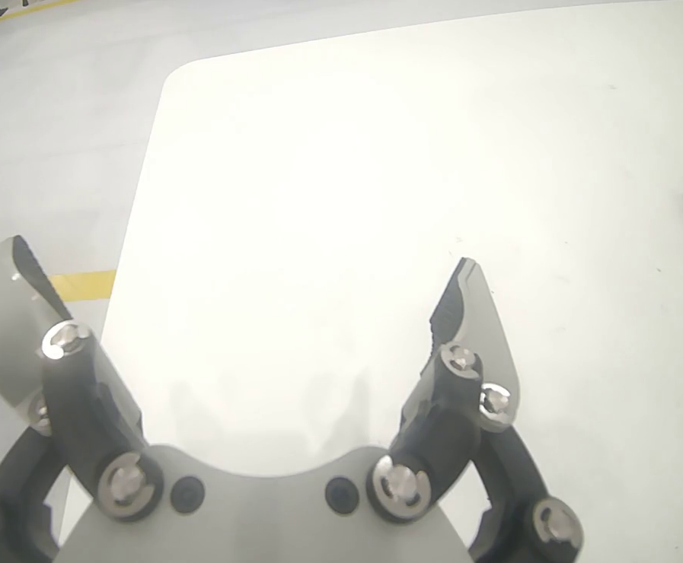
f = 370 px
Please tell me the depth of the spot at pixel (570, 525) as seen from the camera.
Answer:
~7.6 centimeters
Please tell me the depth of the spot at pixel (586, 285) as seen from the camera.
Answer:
~30.4 centimeters
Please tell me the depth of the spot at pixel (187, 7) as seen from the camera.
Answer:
~188.5 centimeters
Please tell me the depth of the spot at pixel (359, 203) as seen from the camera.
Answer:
~34.5 centimeters
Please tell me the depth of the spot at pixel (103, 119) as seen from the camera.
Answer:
~146.0 centimeters
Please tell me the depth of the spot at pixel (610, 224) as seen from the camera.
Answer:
~33.3 centimeters
